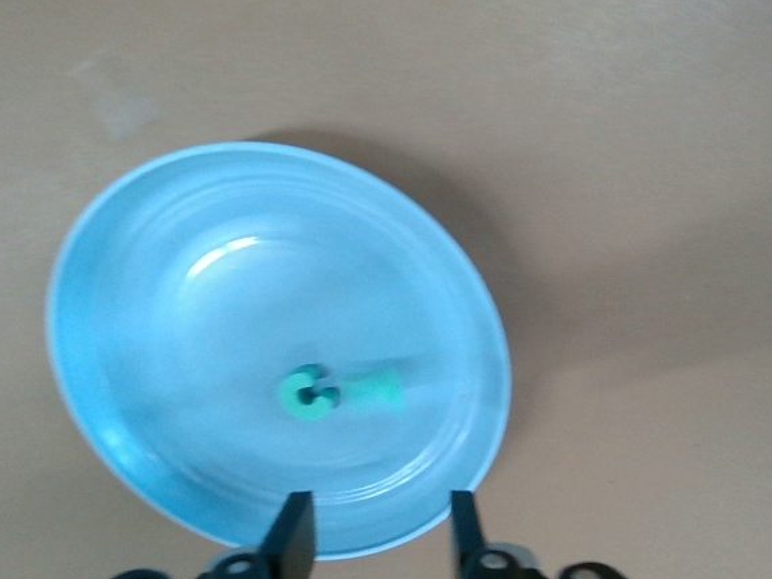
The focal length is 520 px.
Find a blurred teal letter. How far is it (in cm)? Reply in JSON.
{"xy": [380, 392], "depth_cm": 23.8}
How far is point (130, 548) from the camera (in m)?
0.304
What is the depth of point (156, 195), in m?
0.203
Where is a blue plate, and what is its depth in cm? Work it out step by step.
Location: (142, 263)
Endpoints: (46, 311), (510, 386)
Size in the image = √((510 - 46)² + (386 - 311)²) = 470 px
Actual size ≈ 19.5 cm
Distance = focal length × actual size / size in the image = 520 × 19.5 / 470 = 21.6 cm
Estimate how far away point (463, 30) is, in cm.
18.6
